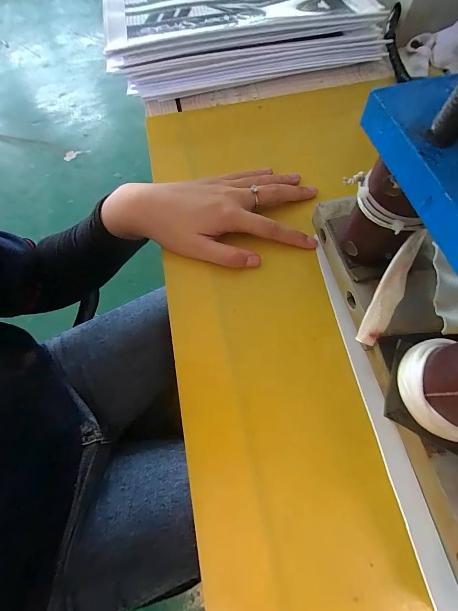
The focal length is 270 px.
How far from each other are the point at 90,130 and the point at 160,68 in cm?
158.9

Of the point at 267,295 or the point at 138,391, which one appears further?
the point at 138,391

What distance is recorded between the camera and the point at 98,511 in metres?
0.380

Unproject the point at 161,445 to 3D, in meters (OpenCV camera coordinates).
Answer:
(-0.099, 0.208, 0.437)

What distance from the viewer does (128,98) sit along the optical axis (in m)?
1.415

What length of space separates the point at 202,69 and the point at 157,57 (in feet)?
0.163

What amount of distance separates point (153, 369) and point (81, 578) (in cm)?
24.1

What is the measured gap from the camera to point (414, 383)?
142mm

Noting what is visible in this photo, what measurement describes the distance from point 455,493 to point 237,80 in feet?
1.419

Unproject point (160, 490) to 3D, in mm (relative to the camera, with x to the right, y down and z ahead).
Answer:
(-85, 234, 376)

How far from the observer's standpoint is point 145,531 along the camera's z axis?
35.7 cm

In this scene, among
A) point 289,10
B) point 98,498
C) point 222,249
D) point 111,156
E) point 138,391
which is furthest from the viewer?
point 111,156

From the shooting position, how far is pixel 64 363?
0.448 metres

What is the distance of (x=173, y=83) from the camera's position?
30.6 centimetres

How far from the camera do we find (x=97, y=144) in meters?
1.491

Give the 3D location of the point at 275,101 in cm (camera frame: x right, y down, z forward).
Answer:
(5.9, -25.9, 30.8)

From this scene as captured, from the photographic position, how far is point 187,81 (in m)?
0.304

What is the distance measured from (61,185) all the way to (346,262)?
1781 millimetres

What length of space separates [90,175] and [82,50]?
1.225 metres

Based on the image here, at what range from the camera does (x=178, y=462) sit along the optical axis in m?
0.402

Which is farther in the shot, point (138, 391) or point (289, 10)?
point (138, 391)

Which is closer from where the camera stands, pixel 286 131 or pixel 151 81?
pixel 151 81

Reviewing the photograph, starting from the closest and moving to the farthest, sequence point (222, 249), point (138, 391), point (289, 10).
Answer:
1. point (222, 249)
2. point (289, 10)
3. point (138, 391)
